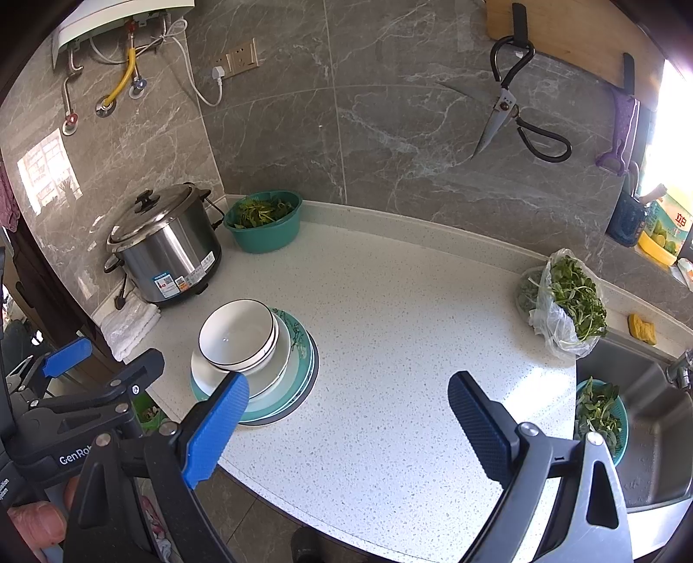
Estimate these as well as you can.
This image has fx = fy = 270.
Query: Which one is farther, camera-wise: the spot at [282, 372] or the spot at [531, 228]?
Result: The spot at [531, 228]
Query: what depth is the spot at [427, 396] at
No need to be exact.
Result: About 35 centimeters
Query: Which is more close to camera, the spot at [312, 473] or the spot at [226, 298]?
Result: The spot at [312, 473]
Query: What's the range from the camera to the spot at [362, 285]? No need to be exact.
Result: About 51 centimeters
Query: If I'm looking through this camera, how far away is the spot at [140, 299]? No need to be exact.
Result: About 51 centimeters
Query: Q: distance between the spot at [531, 228] and the spot at [140, 299]? No need to be exact.
Result: About 90 centimeters
